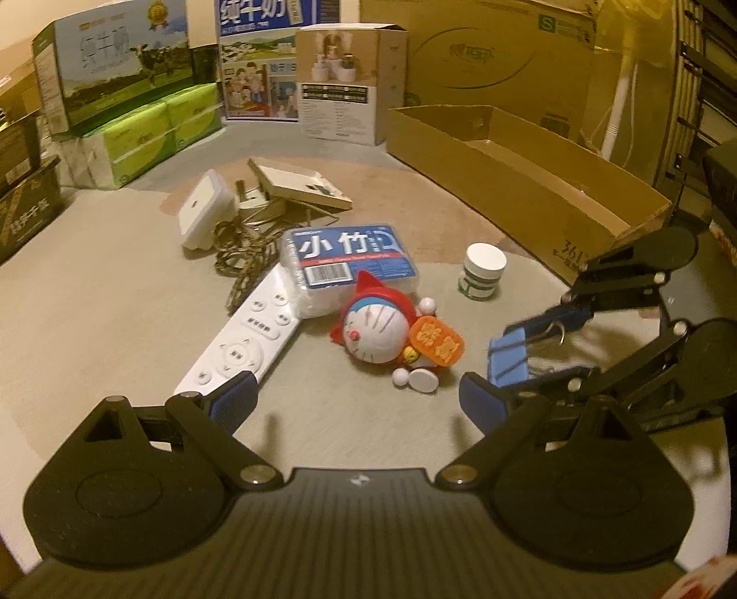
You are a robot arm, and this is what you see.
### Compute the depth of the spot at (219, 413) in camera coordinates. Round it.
10 centimetres

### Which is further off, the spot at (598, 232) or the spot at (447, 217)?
the spot at (447, 217)

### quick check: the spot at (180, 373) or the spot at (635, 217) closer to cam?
the spot at (180, 373)

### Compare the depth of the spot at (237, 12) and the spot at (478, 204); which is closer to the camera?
the spot at (478, 204)

